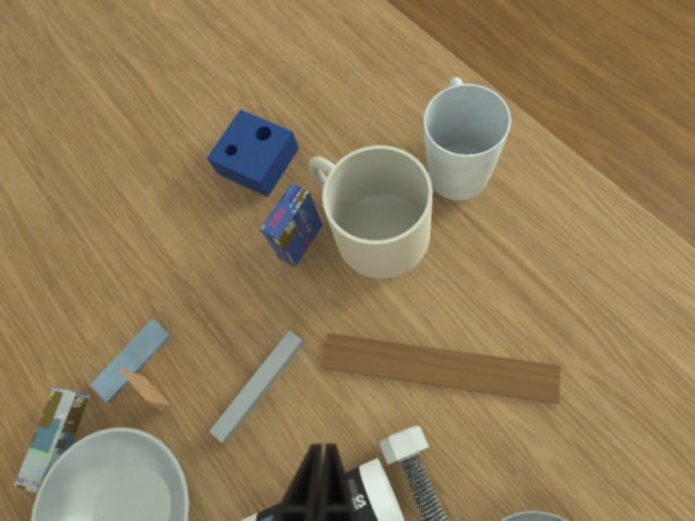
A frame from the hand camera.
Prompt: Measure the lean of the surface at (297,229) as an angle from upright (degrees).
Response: 0

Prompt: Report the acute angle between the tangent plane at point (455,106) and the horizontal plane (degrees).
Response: 87

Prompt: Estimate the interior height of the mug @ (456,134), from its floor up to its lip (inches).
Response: 3

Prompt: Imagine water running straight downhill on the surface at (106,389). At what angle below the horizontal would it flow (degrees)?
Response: 0

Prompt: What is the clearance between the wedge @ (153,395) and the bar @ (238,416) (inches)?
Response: 2

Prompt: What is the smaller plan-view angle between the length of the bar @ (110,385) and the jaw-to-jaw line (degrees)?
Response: 49

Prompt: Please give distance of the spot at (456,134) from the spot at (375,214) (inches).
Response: 4

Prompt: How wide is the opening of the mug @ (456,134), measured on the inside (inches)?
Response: 3

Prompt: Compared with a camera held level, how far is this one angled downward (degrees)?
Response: 69

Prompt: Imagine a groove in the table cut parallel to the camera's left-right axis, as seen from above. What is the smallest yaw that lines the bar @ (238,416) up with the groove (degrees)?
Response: 52

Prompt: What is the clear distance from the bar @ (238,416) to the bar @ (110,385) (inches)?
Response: 4

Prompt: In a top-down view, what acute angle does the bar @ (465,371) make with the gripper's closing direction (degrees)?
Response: 10

